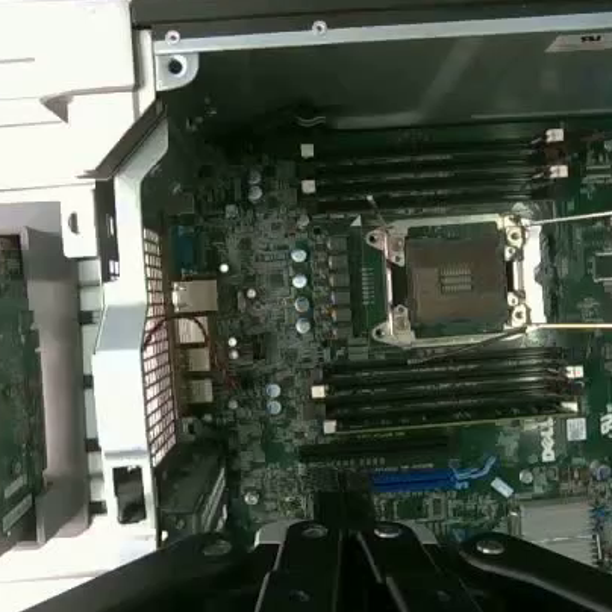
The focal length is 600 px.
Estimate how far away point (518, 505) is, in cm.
35.6
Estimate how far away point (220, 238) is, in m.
0.350
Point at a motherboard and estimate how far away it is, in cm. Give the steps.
Location: (432, 321)
Opposite edges: (421, 129), (432, 531)
Size in pixels = √((432 − 421)² + (531 − 129)²) = 402 px
Real size ≈ 23.9 cm
Distance from the camera = focal length × real size / size in pixels = 600 × 23.9 / 402 = 35.7 cm
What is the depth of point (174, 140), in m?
0.240
